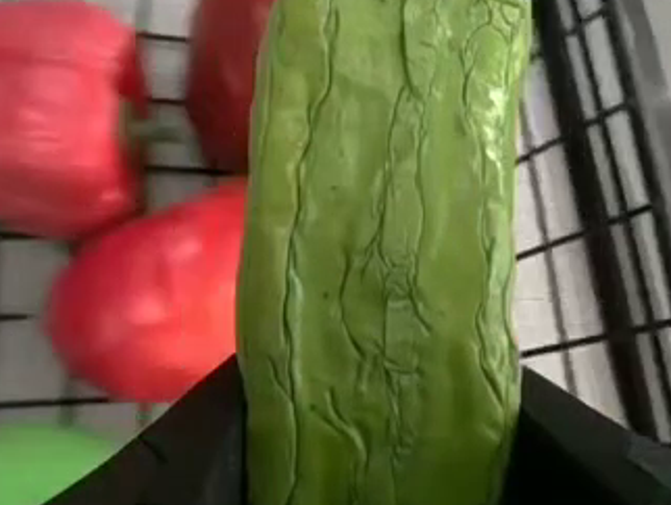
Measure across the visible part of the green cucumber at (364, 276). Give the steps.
True span ≈ 3.3 cm
Endpoints: (241, 272), (514, 281)
Apparent span = √((514 - 241)² + (281 - 272)²) = 273 px
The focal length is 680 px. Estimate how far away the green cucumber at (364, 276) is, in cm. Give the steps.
Distance = focal length × true span / apparent span = 680 × 3.3 / 273 = 8.2 cm
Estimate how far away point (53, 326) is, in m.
0.196
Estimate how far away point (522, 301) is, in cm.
29.7
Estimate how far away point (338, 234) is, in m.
0.081
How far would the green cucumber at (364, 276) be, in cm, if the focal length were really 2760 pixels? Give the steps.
Distance = focal length × true span / apparent span = 2760 × 3.3 / 273 = 33.4 cm
